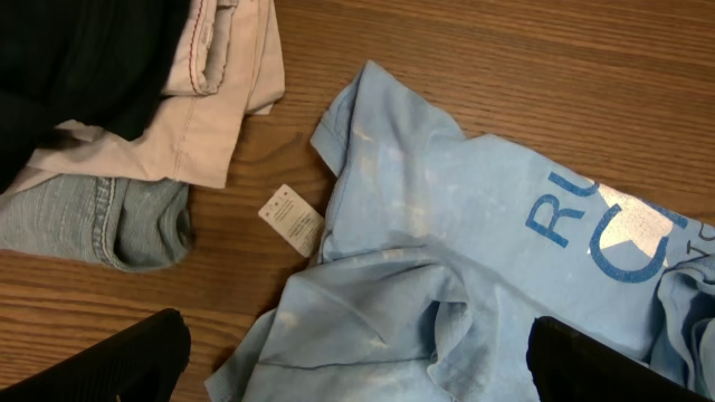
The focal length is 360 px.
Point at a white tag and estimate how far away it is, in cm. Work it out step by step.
Position in the image: (292, 217)
Edges: (281, 236), (309, 206)
Size in pixels = √((309 - 281)² + (236 - 206)²) = 41 px
True size ≈ 2.6 cm
Distance from the camera = focal length × true size / size in pixels = 360 × 2.6 / 41 = 22.8 cm
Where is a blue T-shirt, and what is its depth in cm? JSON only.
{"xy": [480, 241], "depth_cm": 24.0}
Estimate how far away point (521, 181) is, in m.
0.240
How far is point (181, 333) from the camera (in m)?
0.094
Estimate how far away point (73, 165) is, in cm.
17.4
